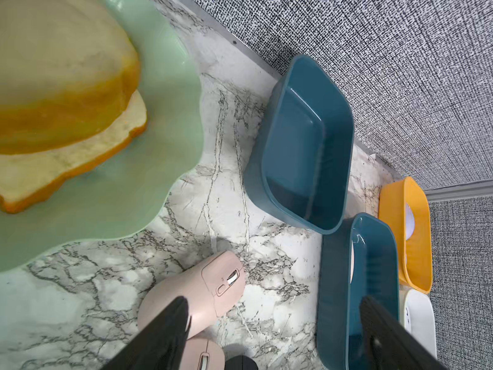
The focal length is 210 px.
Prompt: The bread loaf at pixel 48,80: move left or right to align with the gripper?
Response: right

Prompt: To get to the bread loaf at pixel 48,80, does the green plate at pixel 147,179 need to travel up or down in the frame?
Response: up

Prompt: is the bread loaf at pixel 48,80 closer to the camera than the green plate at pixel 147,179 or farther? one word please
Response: closer

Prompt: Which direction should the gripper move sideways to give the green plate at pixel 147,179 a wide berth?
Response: right

